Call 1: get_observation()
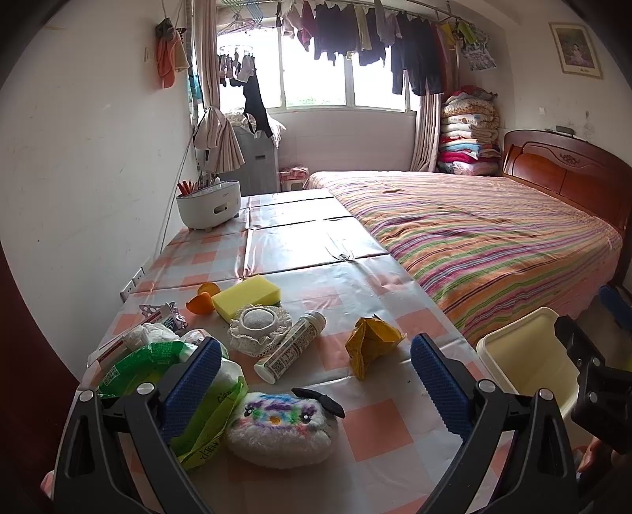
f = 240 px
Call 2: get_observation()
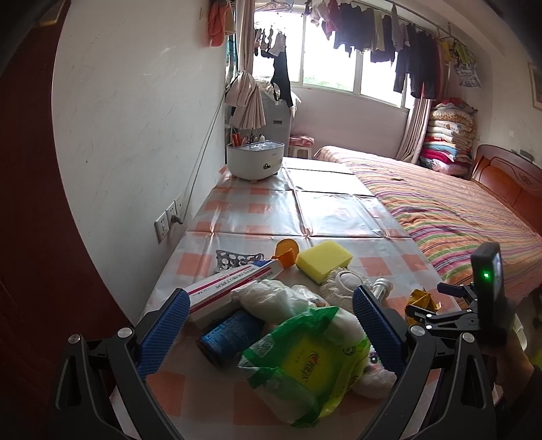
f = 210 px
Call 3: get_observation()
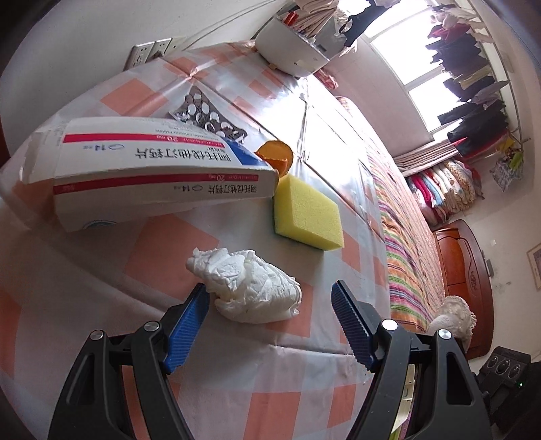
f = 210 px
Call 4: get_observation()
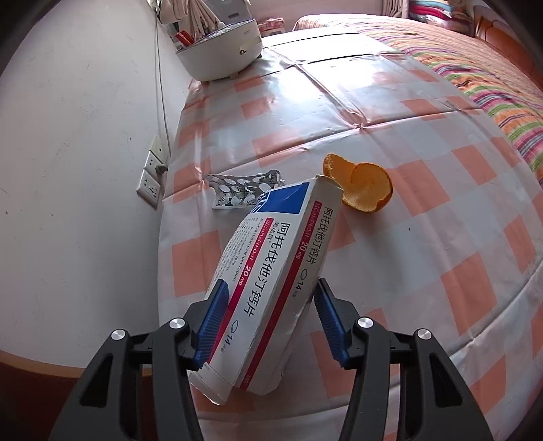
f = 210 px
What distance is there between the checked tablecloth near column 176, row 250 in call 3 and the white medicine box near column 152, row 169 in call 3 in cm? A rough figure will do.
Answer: approximately 6 cm
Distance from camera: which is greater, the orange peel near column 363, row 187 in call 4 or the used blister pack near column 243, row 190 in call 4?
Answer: the used blister pack
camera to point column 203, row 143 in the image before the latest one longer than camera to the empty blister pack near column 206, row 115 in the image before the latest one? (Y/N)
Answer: N
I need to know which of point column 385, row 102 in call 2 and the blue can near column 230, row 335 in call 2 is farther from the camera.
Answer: point column 385, row 102 in call 2
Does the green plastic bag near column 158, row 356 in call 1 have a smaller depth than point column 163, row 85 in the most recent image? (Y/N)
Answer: Y
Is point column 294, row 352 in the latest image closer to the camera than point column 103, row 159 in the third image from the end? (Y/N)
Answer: Y
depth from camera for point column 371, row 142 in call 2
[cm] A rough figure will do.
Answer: approximately 246 cm
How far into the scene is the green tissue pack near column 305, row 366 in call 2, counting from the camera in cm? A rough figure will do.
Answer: approximately 15 cm
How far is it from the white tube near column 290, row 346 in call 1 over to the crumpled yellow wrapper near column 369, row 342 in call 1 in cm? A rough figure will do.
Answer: approximately 8 cm
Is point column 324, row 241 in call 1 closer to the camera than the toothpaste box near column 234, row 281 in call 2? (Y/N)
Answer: N
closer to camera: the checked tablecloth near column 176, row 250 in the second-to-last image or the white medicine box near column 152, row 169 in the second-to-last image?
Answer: the white medicine box
